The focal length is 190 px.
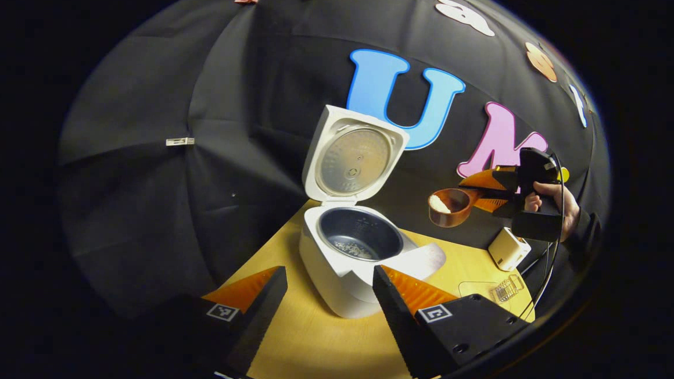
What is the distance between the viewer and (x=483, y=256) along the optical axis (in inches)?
24.77

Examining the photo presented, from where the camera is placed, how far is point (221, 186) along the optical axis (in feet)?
1.93

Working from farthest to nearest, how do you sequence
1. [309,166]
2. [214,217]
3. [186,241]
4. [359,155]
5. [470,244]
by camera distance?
[470,244]
[214,217]
[186,241]
[359,155]
[309,166]

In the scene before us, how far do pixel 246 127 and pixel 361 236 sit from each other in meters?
0.56

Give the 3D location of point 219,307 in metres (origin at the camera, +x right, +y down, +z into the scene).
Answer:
(-0.061, 0.071, 0.064)

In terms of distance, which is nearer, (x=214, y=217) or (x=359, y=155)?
(x=359, y=155)

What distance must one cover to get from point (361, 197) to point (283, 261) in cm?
29.3

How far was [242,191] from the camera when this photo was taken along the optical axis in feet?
2.14

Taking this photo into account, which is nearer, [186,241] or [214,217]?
[186,241]

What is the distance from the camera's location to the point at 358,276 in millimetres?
232

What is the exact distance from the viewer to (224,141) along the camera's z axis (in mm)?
531

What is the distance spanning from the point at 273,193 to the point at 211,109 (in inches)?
17.25

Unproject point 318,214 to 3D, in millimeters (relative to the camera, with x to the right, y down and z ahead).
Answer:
(-44, 67, 427)

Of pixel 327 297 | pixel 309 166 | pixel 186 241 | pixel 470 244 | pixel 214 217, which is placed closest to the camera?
pixel 327 297

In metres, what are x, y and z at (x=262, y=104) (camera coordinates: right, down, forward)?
(-0.246, -0.319, 0.526)

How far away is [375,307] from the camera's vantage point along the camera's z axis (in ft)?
0.87

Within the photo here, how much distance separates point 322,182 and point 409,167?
0.961 ft

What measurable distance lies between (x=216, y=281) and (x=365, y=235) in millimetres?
721

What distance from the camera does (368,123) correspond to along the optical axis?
1.224 feet

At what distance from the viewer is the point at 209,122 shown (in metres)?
0.47

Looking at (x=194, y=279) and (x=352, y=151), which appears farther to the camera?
(x=194, y=279)

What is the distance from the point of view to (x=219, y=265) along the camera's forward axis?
2.095 ft

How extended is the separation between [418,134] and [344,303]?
507mm
